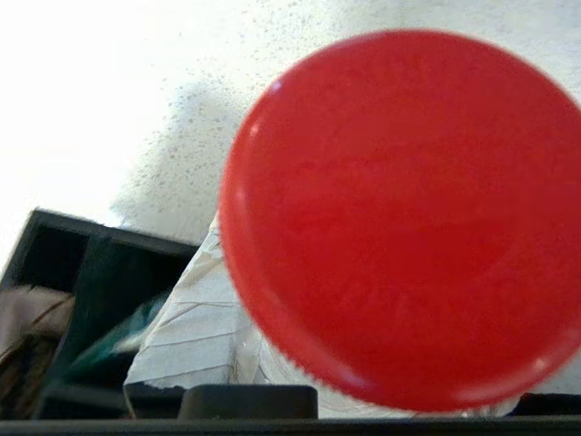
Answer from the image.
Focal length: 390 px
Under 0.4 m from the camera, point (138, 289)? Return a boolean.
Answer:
True
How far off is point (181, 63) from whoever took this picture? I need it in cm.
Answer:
32.5 cm.
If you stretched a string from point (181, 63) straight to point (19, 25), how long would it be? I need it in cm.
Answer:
16.0 cm.
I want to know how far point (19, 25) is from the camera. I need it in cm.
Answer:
35.7 cm.
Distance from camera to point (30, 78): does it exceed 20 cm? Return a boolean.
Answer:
True
